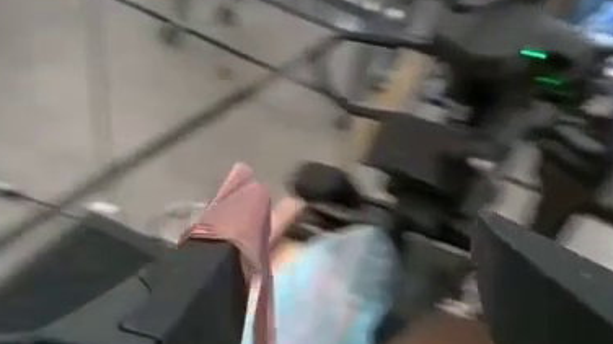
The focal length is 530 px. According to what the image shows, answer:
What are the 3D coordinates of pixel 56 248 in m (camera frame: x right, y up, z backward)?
(-0.492, -0.150, -1.063)

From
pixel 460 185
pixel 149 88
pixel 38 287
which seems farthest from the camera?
pixel 149 88

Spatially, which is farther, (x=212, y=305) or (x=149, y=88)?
(x=149, y=88)

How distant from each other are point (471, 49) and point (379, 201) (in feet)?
0.356

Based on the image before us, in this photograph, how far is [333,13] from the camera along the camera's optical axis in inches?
137.91

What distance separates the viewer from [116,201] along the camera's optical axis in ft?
6.895

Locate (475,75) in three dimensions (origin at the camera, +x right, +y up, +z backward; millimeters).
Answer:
(100, 57, -306)

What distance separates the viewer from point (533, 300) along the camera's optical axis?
0.081 m

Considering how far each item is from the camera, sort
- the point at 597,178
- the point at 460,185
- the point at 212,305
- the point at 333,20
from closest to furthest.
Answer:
the point at 212,305 → the point at 460,185 → the point at 597,178 → the point at 333,20

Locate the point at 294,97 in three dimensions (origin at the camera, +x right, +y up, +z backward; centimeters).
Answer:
(-7.0, 44.6, -312.2)

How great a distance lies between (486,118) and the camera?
32.6cm

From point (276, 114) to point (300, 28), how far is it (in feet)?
4.170

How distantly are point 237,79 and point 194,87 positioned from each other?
0.304 metres

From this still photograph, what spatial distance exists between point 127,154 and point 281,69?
1.302m

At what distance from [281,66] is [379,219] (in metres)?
3.148

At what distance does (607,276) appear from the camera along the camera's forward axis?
74mm

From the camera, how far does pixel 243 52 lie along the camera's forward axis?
134.13 inches

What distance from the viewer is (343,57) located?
12.217 feet

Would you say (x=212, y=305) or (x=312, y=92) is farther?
(x=312, y=92)

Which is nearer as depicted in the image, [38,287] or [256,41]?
[38,287]

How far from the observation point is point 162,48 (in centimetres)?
325.6

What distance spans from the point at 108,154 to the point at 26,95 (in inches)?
23.25

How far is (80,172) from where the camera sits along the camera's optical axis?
2207 millimetres
